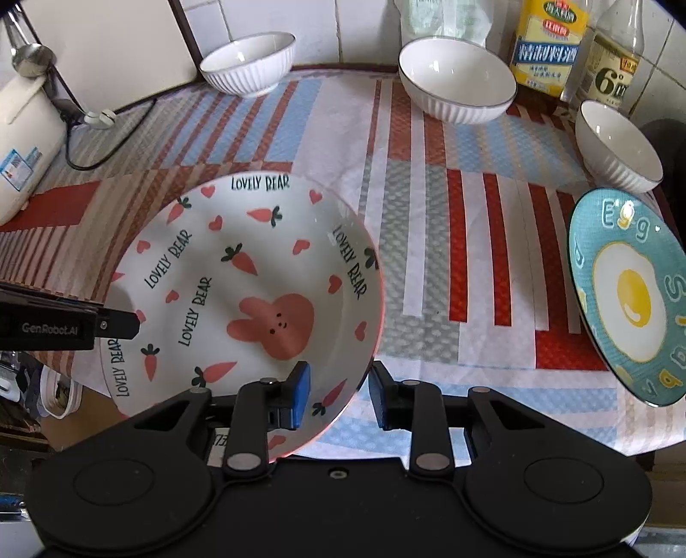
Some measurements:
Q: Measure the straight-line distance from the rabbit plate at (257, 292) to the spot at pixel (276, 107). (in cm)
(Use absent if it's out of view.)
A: 23.9 cm.
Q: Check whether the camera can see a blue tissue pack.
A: No.
